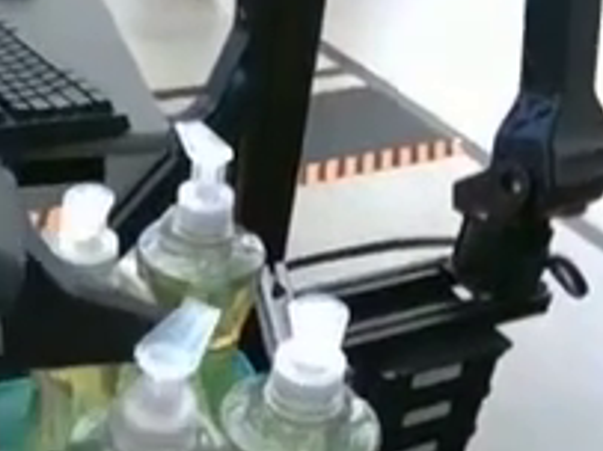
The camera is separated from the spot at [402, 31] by 373.7 centimeters.
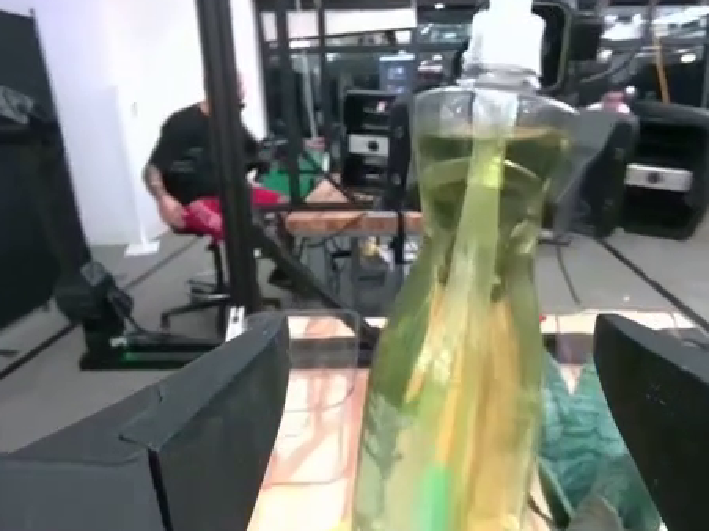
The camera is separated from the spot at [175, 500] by 6.5 centimeters.
